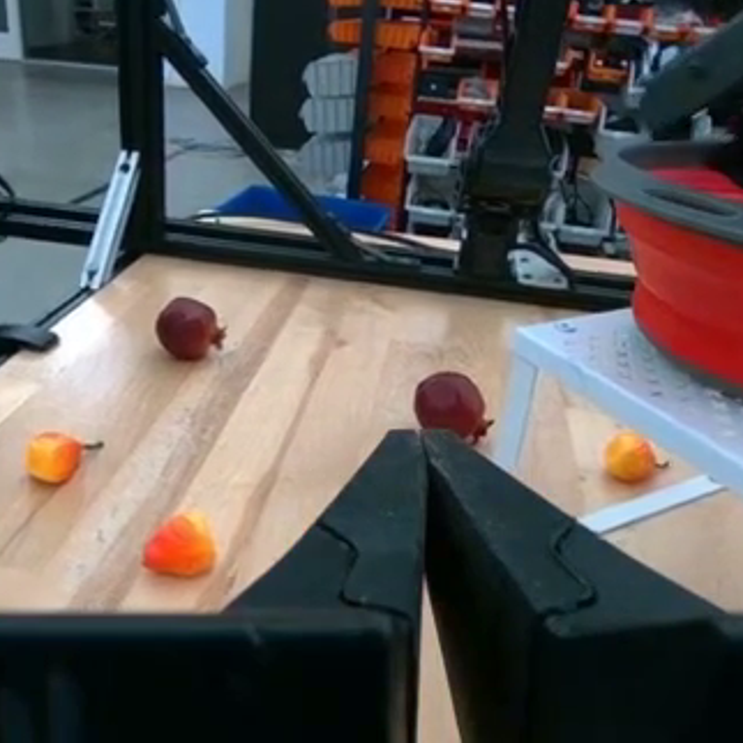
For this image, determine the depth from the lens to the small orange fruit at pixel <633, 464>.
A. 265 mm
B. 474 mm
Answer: B. 474 mm
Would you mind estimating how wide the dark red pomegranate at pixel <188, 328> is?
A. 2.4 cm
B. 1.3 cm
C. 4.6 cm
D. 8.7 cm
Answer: C. 4.6 cm
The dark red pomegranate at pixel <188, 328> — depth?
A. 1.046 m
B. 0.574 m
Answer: B. 0.574 m
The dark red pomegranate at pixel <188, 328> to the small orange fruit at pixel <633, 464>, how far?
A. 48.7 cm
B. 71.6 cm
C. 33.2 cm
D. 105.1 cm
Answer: C. 33.2 cm
